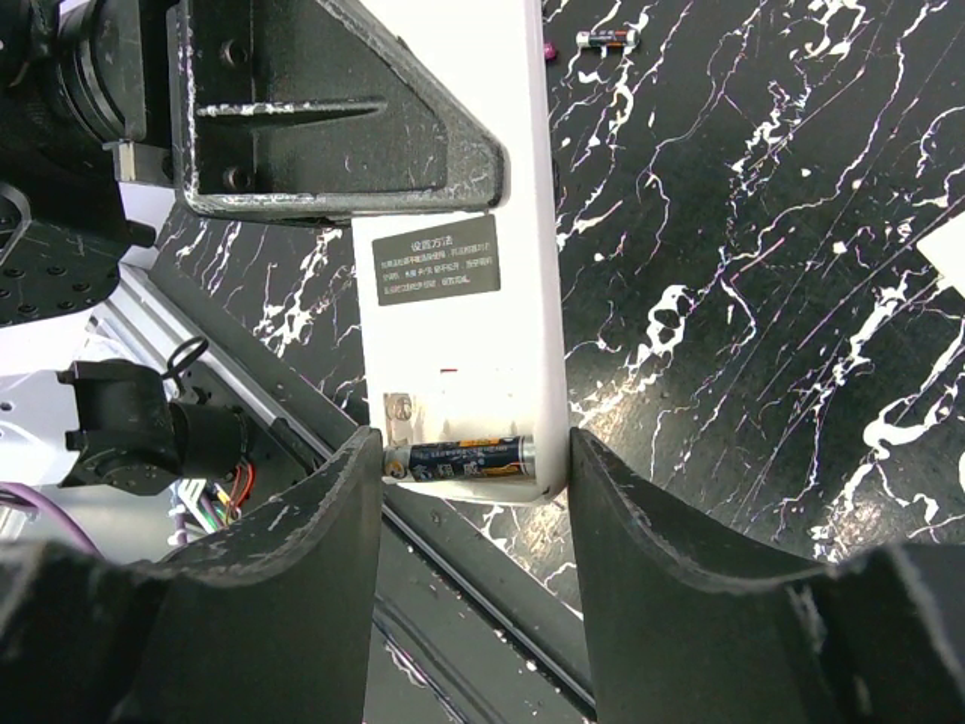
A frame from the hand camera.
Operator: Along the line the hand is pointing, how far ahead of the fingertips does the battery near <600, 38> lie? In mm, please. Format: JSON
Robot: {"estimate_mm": 349}
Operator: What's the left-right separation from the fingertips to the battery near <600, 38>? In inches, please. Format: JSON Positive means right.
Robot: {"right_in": 3.2}
